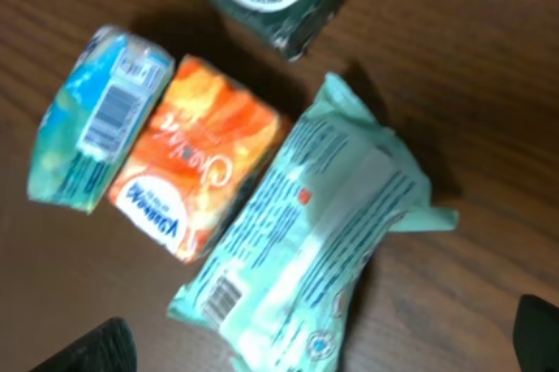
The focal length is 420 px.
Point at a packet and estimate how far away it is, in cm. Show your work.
Position in the image: (114, 86)
Endpoints: (47, 202), (140, 38)
Size in pixels = sqrt((140 - 47)^2 + (202 - 38)^2) = 189 px
Real size ≈ 7.6 cm
Distance from the camera = focal length * real size / size in pixels = 420 * 7.6 / 189 = 16.9 cm
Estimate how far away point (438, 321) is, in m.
0.178
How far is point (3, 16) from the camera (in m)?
0.233
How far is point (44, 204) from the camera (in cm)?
22.3
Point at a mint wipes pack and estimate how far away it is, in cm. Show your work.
Position in the image: (343, 193)
Endpoints: (241, 368), (399, 140)
Size in pixels = sqrt((399 - 241)^2 + (368 - 140)^2) = 277 px
Real size ≈ 11.2 cm
Distance from the camera = focal length * real size / size in pixels = 420 * 11.2 / 277 = 17.0 cm
